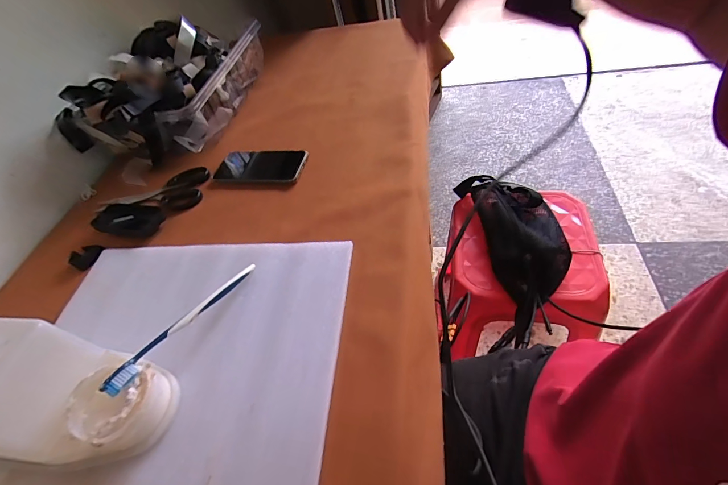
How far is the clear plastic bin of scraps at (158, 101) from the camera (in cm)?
69.2
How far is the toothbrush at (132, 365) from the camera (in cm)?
39.6
